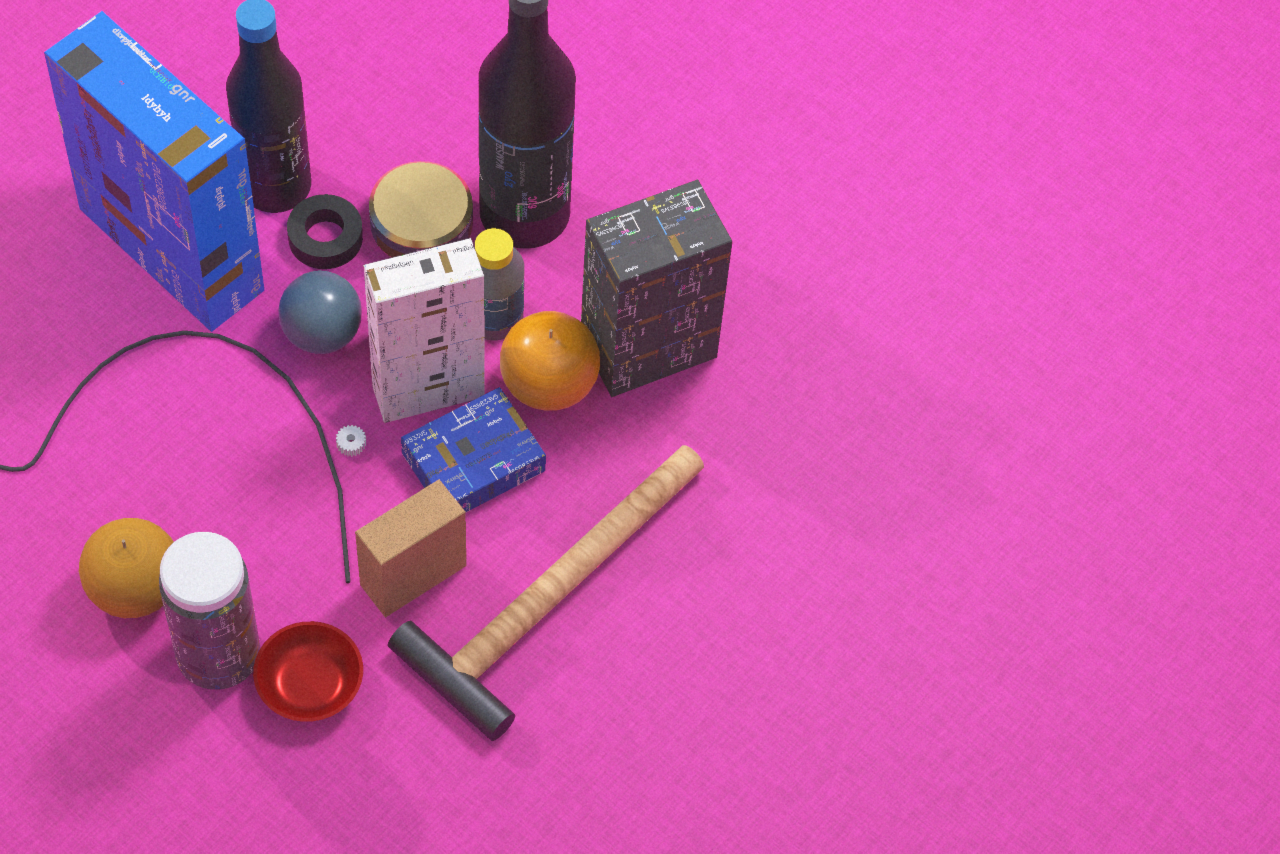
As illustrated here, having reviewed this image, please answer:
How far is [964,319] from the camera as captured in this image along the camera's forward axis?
2373 mm

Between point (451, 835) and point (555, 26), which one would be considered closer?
point (451, 835)

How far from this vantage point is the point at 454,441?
2264 millimetres

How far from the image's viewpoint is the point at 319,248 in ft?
7.729

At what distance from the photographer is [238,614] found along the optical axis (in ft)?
6.856

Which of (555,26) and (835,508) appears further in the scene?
(555,26)

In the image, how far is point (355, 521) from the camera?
225.8cm

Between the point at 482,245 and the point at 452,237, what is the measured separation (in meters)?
0.096

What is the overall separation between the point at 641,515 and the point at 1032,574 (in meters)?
0.310

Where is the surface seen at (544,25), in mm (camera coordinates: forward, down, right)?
(2170, -302, -72)

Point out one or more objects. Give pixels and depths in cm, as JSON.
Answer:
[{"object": "hammer", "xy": [535, 602], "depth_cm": 220.3}, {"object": "bottle", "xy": [269, 112], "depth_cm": 227.1}]

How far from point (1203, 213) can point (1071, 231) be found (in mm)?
116

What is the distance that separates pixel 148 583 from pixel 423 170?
43.8cm

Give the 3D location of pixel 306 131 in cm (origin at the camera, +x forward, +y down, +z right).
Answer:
(234.5, -24.0, -27.1)

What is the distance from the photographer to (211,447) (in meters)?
2.284

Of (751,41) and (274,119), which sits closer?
(274,119)

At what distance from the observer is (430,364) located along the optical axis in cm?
224.4

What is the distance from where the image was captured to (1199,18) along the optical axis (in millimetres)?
2534
